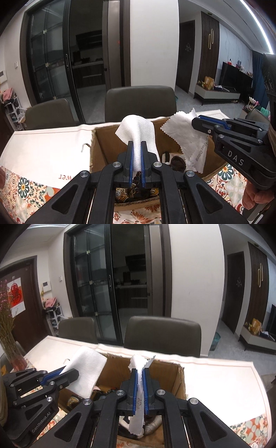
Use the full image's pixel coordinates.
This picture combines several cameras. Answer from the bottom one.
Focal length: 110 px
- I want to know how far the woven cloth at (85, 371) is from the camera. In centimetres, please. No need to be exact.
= 14
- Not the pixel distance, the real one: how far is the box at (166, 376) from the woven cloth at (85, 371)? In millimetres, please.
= 154
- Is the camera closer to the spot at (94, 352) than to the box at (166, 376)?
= Yep
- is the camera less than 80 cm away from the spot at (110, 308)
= Nope
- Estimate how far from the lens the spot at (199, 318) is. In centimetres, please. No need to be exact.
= 106
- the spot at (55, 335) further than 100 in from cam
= Nope
